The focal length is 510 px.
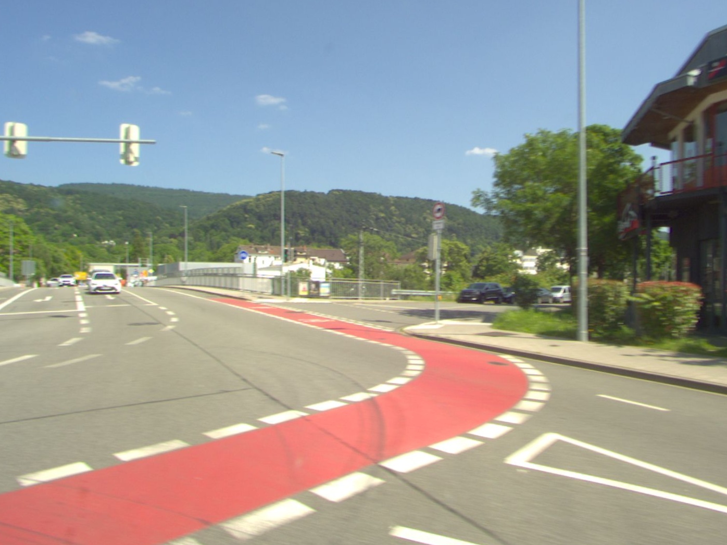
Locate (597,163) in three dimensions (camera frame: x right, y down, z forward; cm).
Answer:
(940, -419, 2037)

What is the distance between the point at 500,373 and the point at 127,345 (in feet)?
25.6

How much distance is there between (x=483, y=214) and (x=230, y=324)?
1219 centimetres

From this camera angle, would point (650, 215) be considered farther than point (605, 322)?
Yes

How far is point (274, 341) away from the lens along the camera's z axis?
12.3 m

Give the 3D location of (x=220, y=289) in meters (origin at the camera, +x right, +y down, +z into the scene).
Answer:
(-11.96, 1.39, 43.10)

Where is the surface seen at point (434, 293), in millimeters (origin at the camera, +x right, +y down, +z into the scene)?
(5406, 1563, 39031)

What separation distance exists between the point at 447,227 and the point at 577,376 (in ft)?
31.5

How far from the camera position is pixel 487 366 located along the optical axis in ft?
31.1

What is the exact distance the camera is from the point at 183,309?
883 inches

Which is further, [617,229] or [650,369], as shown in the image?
[617,229]

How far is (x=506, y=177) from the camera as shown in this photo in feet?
70.6

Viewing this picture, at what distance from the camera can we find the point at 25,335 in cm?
1327

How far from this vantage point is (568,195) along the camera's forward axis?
20.2 metres

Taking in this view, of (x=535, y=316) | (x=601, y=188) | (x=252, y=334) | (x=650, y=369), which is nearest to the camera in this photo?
(x=650, y=369)

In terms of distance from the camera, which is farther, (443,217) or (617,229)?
(617,229)

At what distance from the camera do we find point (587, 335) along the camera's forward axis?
12250 mm

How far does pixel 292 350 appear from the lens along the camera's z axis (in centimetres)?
1065

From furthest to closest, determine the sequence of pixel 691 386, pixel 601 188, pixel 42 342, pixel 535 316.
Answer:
pixel 601 188 > pixel 535 316 > pixel 42 342 > pixel 691 386

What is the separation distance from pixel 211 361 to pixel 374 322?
1032 cm

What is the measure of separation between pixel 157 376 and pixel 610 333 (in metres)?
10.0

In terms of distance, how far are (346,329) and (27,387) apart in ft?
31.8

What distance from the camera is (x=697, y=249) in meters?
16.3
